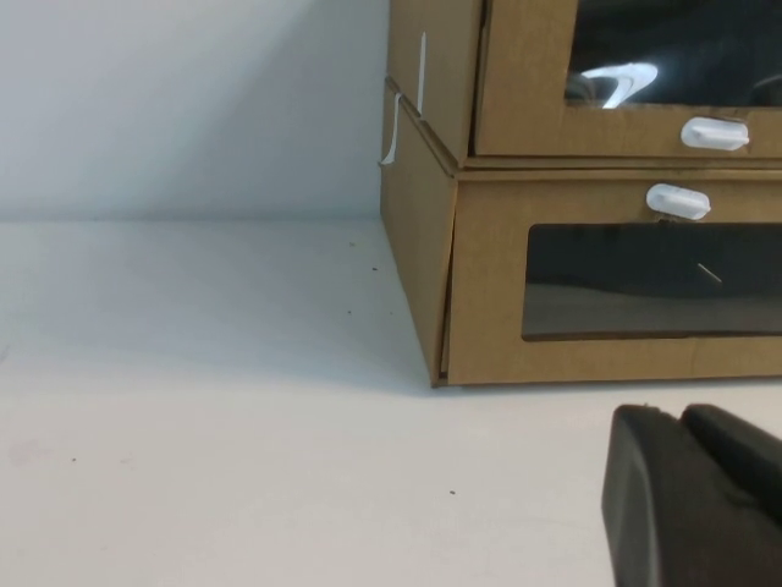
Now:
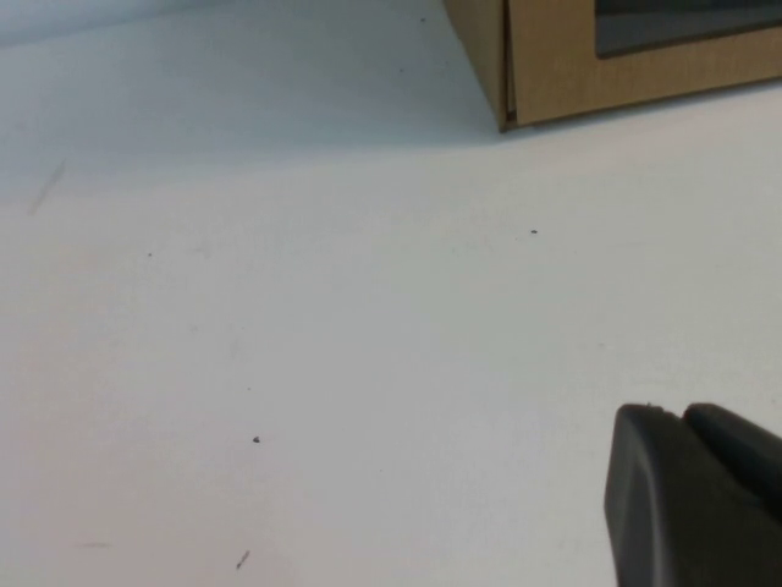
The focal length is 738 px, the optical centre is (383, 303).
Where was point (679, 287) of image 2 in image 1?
[580, 570]
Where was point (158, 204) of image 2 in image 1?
[94, 407]
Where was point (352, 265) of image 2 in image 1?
[275, 500]
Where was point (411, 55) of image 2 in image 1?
[360, 301]
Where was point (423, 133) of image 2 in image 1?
[361, 376]
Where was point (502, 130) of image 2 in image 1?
[434, 386]
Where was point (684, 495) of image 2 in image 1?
on the gripper
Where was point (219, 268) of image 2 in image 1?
[142, 483]
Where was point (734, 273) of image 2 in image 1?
hidden
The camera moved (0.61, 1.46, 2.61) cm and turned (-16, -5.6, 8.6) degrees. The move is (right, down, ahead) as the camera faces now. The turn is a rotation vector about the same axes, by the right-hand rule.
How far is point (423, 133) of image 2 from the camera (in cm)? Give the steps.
Match in image 1: (361, 376)
Lens distortion: small
With the camera's turn undone = (361, 376) rotated by (16, 5.6, -8.6) degrees = (429, 166)
Shift in y = 166 − 133 = 33 px
Pixels from centre = 166 − 303 = -137 px
Depth = (focal length × move down − pixels from centre × move ahead) ÷ shift = (738 × 1.46 − (-137) × 2.61) ÷ 33 = (1077.48 − (-357.57)) ÷ 33 = 1435.05 ÷ 33 = 43.5 cm
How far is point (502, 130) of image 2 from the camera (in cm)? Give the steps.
Match in image 1: (434, 386)
Lens distortion: small
With the camera's turn undone = (434, 386) rotated by (16, 5.6, -8.6) degrees = (505, 164)
Shift in y = 164 − 130 = 34 px
Pixels from centre = 164 − 303 = -139 px
Depth = (focal length × move down − pixels from centre × move ahead) ÷ shift = (738 × 1.46 − (-139) × 2.61) ÷ 34 = (1077.48 − (-362.79)) ÷ 34 = 1440.27 ÷ 34 = 42.4 cm
